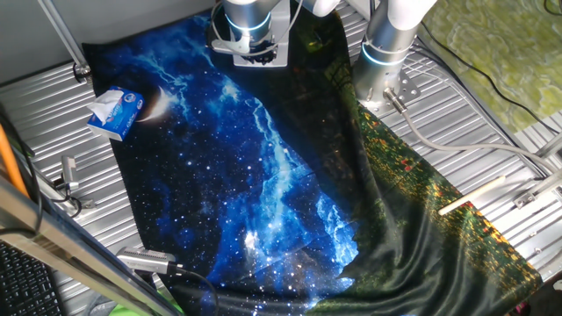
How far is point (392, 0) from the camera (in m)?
0.893
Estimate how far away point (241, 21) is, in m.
0.841
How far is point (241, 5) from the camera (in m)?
0.776
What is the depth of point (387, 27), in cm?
97.5
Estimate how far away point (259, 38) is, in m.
0.942
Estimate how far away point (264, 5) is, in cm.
81.8
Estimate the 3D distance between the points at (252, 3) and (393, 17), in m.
0.357
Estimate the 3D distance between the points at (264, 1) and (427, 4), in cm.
37.8
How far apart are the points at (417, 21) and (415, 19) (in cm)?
1.3
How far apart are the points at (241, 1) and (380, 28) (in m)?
0.395
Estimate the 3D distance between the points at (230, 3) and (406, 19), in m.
0.421
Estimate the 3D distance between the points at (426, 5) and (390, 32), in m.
0.101
